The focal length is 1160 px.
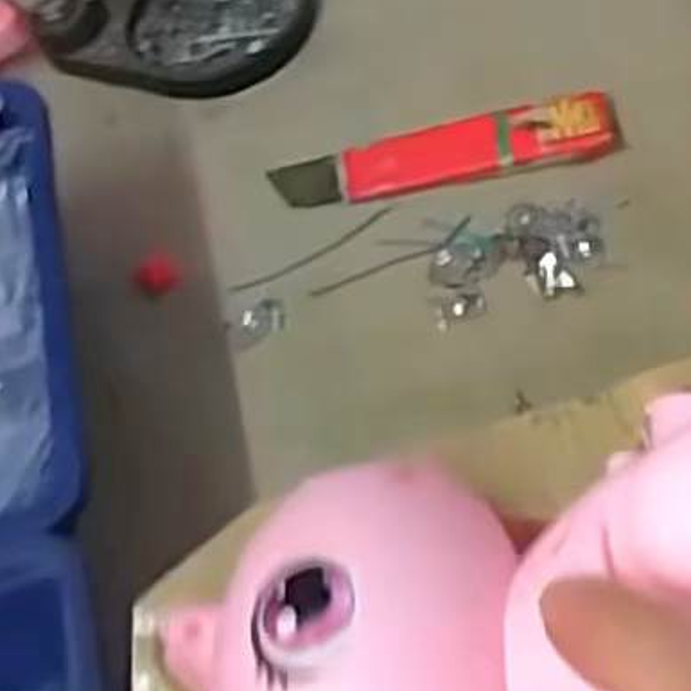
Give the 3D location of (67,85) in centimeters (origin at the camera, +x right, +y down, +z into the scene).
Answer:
(-9.7, -9.2, 41.6)

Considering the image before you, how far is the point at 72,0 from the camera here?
0.41m

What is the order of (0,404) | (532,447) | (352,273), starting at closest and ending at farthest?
(532,447) → (0,404) → (352,273)

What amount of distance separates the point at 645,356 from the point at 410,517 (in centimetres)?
11.4

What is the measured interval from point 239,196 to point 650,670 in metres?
0.24

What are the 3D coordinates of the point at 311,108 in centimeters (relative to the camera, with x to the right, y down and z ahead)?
(-1.1, -7.8, 38.0)

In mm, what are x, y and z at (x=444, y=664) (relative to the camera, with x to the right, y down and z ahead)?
(17, 53, 199)

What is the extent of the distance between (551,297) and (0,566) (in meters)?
0.15

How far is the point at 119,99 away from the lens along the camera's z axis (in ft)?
1.34

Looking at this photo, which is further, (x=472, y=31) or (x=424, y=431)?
(x=472, y=31)

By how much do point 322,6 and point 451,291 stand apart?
130mm

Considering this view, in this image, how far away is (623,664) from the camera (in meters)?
0.17

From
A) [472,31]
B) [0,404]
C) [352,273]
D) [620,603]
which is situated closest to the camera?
[620,603]

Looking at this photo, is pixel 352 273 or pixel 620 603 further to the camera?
pixel 352 273

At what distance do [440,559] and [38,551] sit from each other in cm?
9.3

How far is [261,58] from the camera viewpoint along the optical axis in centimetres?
39.2

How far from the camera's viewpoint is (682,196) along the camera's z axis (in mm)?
326

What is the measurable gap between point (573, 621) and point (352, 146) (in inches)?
8.60

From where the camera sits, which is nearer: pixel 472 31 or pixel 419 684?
pixel 419 684

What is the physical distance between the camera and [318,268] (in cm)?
34.7

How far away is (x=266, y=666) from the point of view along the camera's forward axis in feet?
0.65

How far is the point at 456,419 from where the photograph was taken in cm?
30.8

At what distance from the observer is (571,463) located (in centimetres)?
23.7
